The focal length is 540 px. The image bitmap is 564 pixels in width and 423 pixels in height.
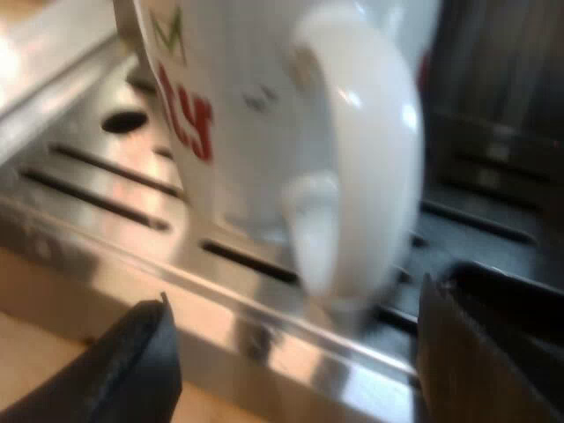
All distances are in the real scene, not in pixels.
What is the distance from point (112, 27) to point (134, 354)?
23.2 centimetres

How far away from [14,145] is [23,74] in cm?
6.0

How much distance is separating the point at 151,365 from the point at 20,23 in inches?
10.01

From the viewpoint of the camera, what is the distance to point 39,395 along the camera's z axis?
0.084 metres

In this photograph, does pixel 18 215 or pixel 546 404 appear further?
pixel 18 215

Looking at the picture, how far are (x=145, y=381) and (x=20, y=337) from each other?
139 mm

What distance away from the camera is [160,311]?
0.361ft

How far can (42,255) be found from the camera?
0.184 meters

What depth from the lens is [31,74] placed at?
10.02 inches

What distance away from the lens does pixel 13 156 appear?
208 mm

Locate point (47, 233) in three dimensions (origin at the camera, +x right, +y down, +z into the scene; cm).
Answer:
(-8.5, 0.4, 18.9)

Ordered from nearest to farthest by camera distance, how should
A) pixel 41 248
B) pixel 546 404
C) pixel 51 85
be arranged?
pixel 546 404 → pixel 41 248 → pixel 51 85

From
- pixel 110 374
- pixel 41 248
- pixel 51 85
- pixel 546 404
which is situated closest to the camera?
pixel 546 404

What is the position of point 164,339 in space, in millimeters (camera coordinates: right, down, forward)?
(-26, 24, 110)

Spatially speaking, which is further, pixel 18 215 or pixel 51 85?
pixel 51 85

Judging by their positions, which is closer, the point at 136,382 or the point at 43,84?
the point at 136,382

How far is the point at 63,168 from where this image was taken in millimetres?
212

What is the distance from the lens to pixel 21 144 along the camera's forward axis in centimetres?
21.4

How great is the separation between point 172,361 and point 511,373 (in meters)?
0.067

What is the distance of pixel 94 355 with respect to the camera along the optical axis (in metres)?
0.096

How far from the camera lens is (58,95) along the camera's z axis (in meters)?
0.239

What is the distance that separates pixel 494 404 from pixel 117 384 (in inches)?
2.43

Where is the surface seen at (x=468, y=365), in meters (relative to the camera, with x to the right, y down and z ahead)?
(0.032, 0.026, 0.097)
